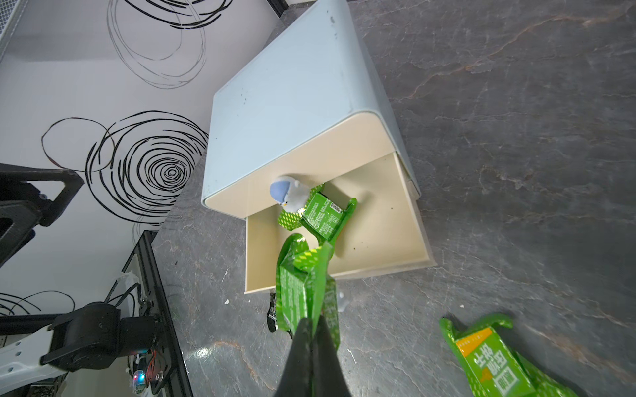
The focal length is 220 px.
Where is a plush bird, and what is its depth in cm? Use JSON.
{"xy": [288, 191], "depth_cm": 17.0}
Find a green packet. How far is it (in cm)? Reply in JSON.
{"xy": [502, 375], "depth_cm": 16.7}
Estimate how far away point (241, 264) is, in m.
0.39
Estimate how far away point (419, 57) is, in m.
0.31
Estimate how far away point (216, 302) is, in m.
0.40
